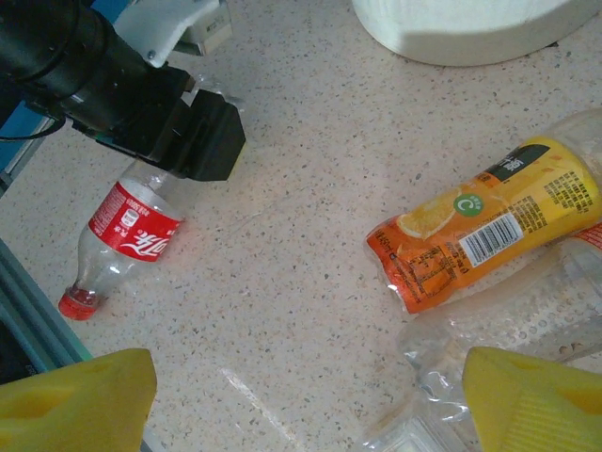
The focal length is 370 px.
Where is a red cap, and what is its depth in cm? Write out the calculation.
Location: (78, 303)
Opposite edges: (61, 298), (95, 311)
Apparent size = √((95 - 61)² + (311 - 298)²) = 36 px
Real size ≈ 3.1 cm
Distance = focal length × real size / apparent size = 370 × 3.1 / 36 = 31.9 cm
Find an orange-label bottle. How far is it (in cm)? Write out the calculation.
Location: (536, 197)
Opposite edges: (466, 183), (507, 260)
Apparent size = √((507 - 466)² + (260 - 183)²) = 87 px
Real size ≈ 5.1 cm
Distance = focal length × real size / apparent size = 370 × 5.1 / 87 = 21.7 cm
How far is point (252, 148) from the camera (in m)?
0.34
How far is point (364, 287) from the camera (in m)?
0.28
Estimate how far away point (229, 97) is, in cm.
36.1
